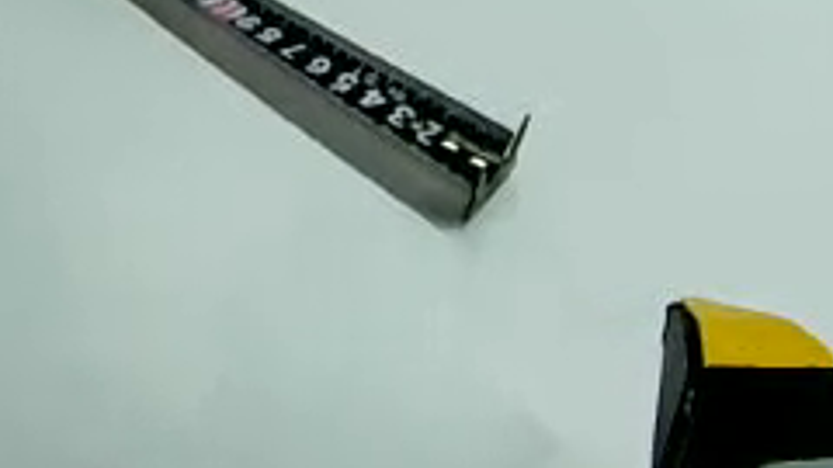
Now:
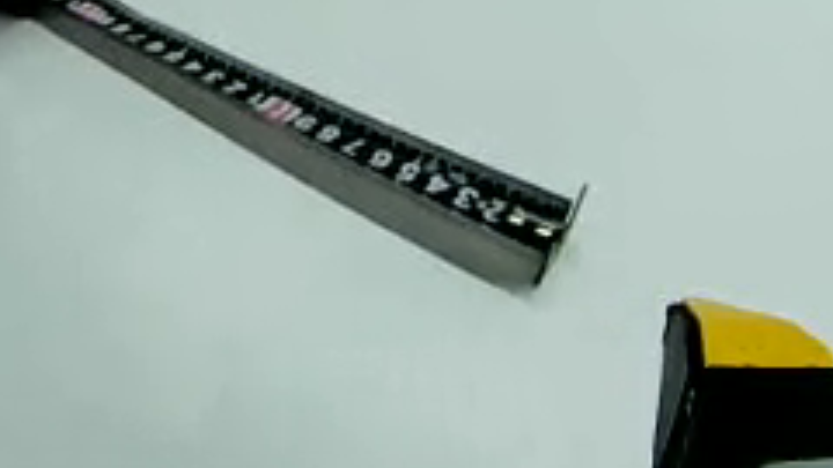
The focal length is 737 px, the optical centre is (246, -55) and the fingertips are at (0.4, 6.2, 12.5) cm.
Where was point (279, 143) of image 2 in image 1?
[219, 41]
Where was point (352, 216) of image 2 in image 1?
[284, 125]
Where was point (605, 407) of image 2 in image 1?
[535, 359]
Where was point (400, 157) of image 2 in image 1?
[339, 66]
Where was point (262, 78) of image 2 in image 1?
out of view
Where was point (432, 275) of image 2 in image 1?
[361, 199]
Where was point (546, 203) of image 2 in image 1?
[486, 131]
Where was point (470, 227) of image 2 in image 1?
[401, 147]
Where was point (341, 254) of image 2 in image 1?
[274, 169]
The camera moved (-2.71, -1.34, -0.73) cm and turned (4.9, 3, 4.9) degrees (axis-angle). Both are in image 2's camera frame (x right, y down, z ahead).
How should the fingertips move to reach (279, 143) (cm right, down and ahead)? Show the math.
In image 1: (219, 41)
Lens distortion: small
Corrected for the turn = (219, 41) rotated by (-4.9, -3, -4.9) degrees = (191, 110)
Disparity in x = 191 - 279 = -88 px
Pixels from centre = 191 - 246 = -55 px
Depth = (focal length × move right - pixels from centre × move ahead) / disparity = (737 × (-2.71) - (-55) × (-0.73)) / (-88) = (-1997.27 - 40.15) / (-88) = -2037.42 / (-88) = 23.2 cm
Right of the camera ≈ 1.1 cm
Down from the camera ≈ 6.4 cm
Offset = (right, down, depth) - fingertips = (1.1, 6.4, 23.2) - (0.4, 6.2, 12.5) = (0.7, 0.2, 10.7) cm
Between the fingers? no
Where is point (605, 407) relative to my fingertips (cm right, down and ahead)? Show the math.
In image 1: (535, 359)
Lens distortion: too large to triangulate
Depth by eye ≈ 15.0 cm
Right of the camera ≈ 9.5 cm
Down from the camera ≈ 12.3 cm
Offset = (right, down, depth) - fingertips = (9.5, 12.3, 15.0) - (0.4, 6.2, 12.5) = (9.1, 6.1, 2.5) cm
Between the fingers? no
